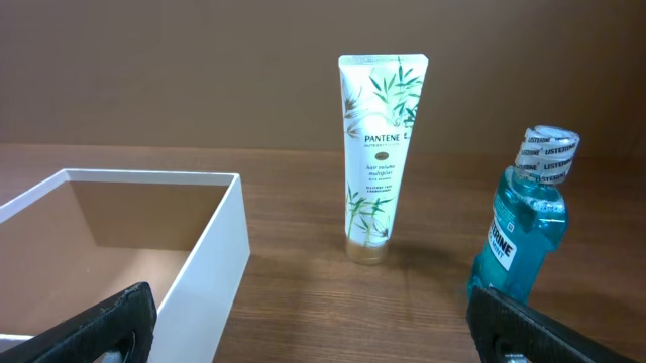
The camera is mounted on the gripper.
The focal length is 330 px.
Input: If the blue bottle located at 528,226 were packed so it is in the same image column as the white tube, would that mean pushing it right?
Output: no
Input: If a tracker's offset is estimated x minus true x (rightward positive), and it put the estimate on the blue bottle located at 528,226 when the truth was the white tube, is the offset negative or positive?
Output: positive
Input: If the items were listed from top to bottom as they appear in the image, would the blue bottle located at 528,226 come before the white tube?
Output: no
Input: If you slide a sheet of paper down over the printed photo from its top edge, which of the white tube or the blue bottle located at 528,226 gets hidden first?
Output: the white tube
